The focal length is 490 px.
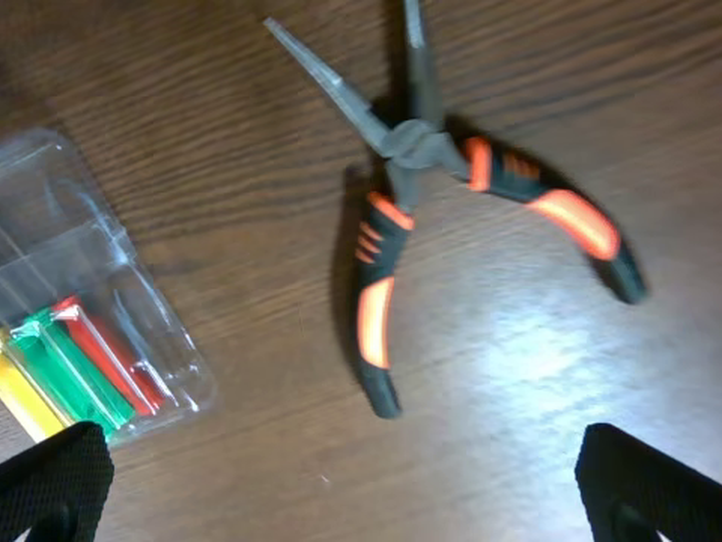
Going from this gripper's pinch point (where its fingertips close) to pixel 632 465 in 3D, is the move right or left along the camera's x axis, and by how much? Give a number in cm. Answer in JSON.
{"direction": "right", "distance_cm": 4.8}

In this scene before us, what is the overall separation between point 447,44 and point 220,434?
7.06 inches

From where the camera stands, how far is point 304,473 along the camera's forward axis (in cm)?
22.2

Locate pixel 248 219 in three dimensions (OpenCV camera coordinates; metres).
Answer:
(-0.041, -0.019, 0.179)

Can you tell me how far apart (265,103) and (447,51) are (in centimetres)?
6.4

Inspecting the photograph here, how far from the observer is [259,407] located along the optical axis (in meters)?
0.208

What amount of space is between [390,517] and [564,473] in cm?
8.6

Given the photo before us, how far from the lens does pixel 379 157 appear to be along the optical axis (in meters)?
0.175

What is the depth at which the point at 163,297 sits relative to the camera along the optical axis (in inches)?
7.34

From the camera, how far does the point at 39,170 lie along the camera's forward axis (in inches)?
6.53

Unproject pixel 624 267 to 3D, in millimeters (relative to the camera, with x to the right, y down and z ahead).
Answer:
(96, -1, 181)

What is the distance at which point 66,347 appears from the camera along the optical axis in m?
0.176

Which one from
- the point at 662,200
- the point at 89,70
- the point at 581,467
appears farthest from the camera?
the point at 662,200

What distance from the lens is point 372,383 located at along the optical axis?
189 mm

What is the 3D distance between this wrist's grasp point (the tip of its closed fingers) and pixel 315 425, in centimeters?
12.4

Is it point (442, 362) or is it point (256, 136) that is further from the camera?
point (442, 362)

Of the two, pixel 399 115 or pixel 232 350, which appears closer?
pixel 399 115

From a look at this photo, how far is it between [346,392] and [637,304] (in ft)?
0.415

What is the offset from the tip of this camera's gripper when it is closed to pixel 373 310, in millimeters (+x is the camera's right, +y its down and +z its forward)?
(8, -20, 82)

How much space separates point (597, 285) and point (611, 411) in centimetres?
6.5

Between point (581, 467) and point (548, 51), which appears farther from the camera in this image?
point (548, 51)

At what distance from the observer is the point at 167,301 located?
187 mm

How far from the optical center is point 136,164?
0.553ft

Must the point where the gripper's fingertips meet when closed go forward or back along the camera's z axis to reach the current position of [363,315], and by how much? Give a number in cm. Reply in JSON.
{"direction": "forward", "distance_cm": 8.3}

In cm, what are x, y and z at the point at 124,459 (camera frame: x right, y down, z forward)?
(-10.5, 8.4, 21.1)

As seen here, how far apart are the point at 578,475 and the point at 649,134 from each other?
137mm

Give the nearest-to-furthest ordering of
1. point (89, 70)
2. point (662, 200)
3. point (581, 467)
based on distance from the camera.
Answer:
point (581, 467)
point (89, 70)
point (662, 200)
